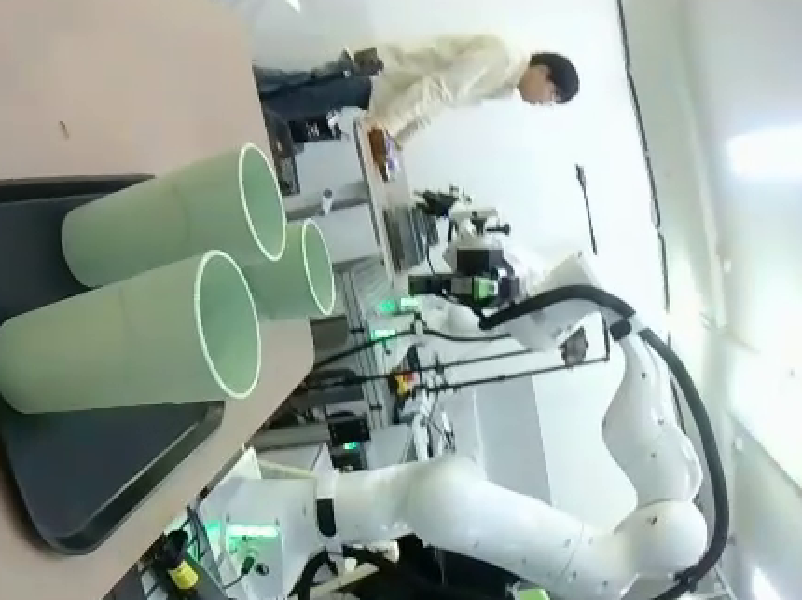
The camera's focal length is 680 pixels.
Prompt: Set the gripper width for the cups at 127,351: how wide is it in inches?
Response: 2.8 inches

